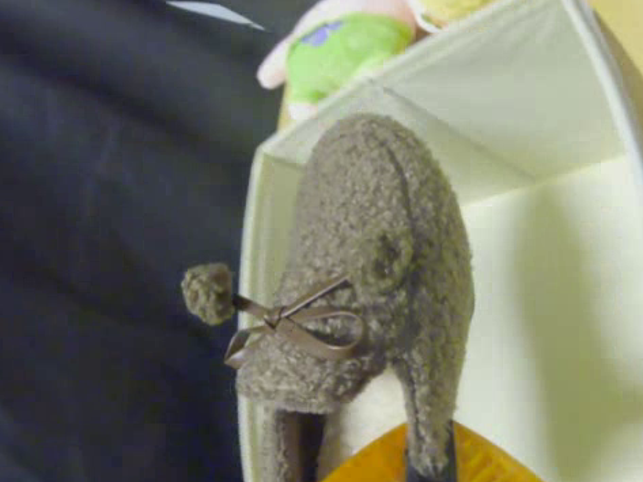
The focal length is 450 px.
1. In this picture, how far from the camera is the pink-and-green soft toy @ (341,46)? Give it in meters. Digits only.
0.388
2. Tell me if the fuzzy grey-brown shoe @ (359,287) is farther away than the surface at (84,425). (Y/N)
N
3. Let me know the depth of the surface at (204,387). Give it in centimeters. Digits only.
63.5
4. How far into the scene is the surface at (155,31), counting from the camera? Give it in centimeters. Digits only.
69.8
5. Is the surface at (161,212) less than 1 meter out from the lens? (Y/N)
Y
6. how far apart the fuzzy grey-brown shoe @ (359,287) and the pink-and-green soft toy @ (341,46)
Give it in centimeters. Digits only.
35.3
